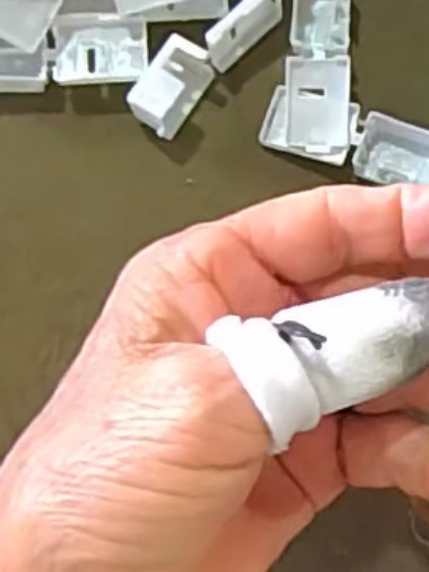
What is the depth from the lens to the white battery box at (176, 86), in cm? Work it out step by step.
Edge pixels: (201, 46), (143, 125)
Actual size parallel to the image plane ≈ 2.9 cm
Size in pixels = √((201 − 143)² + (125 − 46)²) = 98 px
Focal length ≈ 860 px
Depth = focal length × actual size ÷ size in pixels = 860 × 2.9 ÷ 98 = 25.4 cm
